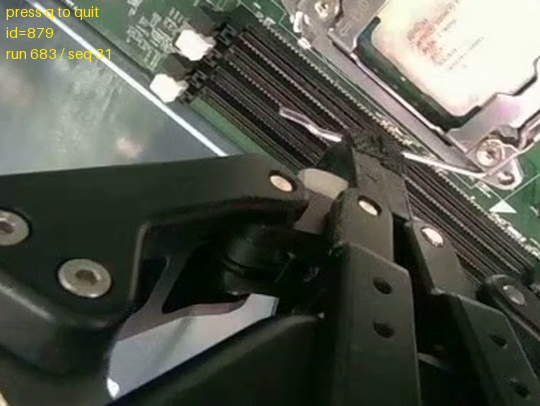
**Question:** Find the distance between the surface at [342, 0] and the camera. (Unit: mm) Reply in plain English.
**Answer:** Relative to the camera, the surface at [342, 0] sits at a depth of 170 millimetres.

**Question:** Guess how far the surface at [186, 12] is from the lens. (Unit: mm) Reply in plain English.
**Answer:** The surface at [186, 12] appears at a camera distance of 199 millimetres.

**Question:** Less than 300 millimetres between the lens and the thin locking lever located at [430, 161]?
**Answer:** yes

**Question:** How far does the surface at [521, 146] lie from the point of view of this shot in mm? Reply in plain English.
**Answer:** From the lens, the surface at [521, 146] is about 176 millimetres away.

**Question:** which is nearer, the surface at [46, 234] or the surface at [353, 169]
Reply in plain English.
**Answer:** For the surface at [46, 234] versus the surface at [353, 169], closer to the camera is the surface at [46, 234].

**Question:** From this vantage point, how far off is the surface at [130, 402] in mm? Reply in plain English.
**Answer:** The surface at [130, 402] is at a depth of 65 millimetres.

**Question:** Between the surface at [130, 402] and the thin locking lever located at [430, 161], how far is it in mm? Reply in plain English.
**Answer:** Measured point to point, the thin locking lever located at [430, 161] and the surface at [130, 402] are 152 millimetres apart.

